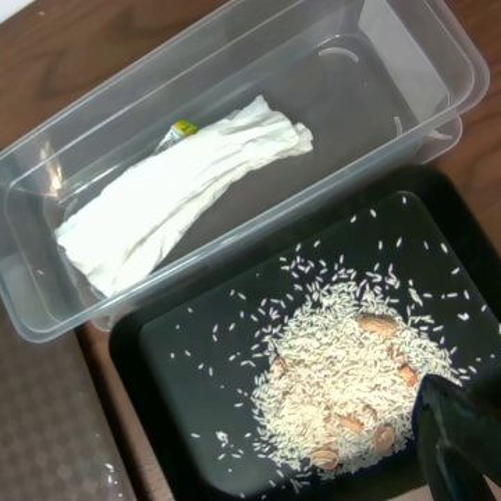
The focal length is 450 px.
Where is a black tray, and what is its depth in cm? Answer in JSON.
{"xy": [181, 397], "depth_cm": 36.5}
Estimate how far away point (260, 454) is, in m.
0.345
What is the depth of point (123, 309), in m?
0.328
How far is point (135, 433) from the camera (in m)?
0.371
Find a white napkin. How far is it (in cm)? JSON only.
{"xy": [120, 235], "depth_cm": 35.0}
